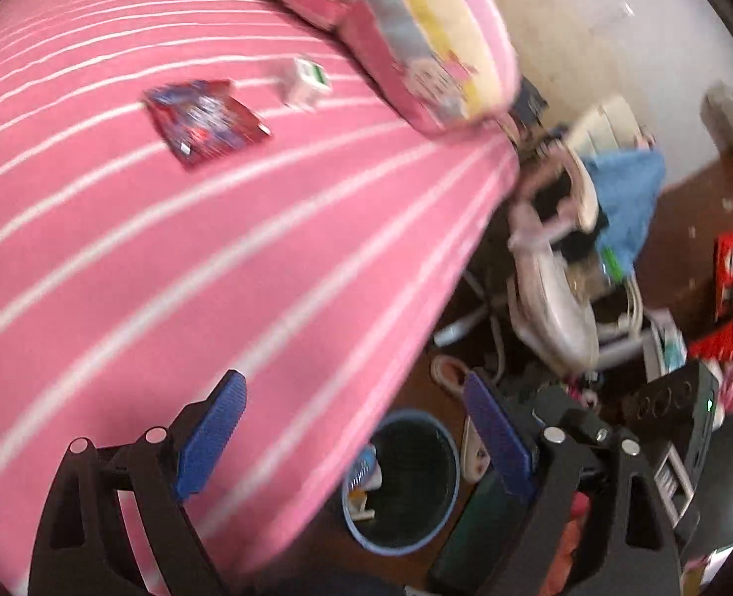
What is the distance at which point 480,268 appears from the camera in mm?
1196

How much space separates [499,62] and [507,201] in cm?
60.7

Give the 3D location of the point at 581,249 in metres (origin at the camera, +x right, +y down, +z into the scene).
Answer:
(0.716, -0.157, 0.820)

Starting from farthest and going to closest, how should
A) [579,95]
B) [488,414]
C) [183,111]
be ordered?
[579,95] > [183,111] > [488,414]

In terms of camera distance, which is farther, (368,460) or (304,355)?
(368,460)

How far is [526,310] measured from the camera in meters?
0.68

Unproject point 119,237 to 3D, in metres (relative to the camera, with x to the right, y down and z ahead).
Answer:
(-0.169, -0.041, 0.155)

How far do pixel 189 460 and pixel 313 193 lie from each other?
256 mm

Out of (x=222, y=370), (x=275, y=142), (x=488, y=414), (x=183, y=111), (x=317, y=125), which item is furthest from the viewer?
(x=317, y=125)

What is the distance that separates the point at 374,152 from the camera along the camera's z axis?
372mm

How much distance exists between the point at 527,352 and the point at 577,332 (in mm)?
498

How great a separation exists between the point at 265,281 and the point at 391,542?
1.636 feet

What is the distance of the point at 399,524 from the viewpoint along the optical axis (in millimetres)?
483

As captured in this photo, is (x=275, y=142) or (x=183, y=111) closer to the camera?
(x=183, y=111)

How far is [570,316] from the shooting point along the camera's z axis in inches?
27.93

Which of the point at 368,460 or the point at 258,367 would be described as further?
the point at 368,460

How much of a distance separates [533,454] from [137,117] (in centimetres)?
34.9

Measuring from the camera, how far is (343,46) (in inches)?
19.28

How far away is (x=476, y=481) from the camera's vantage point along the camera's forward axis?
0.88 metres

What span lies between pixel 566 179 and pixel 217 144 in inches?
37.80

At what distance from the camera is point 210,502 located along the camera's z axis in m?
0.15

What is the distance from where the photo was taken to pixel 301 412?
0.696 ft

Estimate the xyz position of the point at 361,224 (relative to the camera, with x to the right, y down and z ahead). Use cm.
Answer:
(-0.5, -7.3, 29.7)
